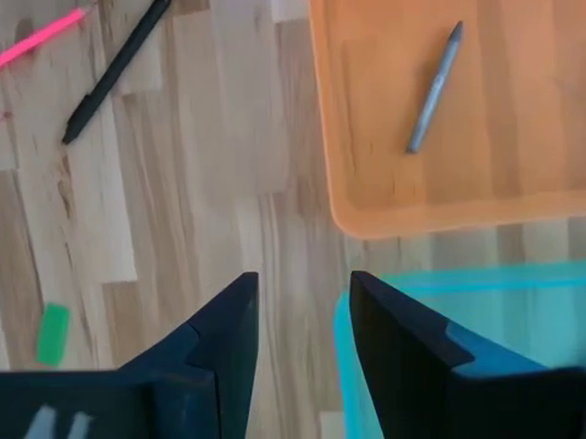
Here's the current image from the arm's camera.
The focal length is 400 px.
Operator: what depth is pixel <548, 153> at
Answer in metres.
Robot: 0.269 m
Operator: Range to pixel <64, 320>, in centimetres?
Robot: 31.8 cm
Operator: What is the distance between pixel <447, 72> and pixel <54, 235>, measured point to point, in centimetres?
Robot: 32.1 cm
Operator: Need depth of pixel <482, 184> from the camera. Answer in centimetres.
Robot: 27.5 cm
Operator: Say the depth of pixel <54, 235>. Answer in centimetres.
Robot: 31.2 cm
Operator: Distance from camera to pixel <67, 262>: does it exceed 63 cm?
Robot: no
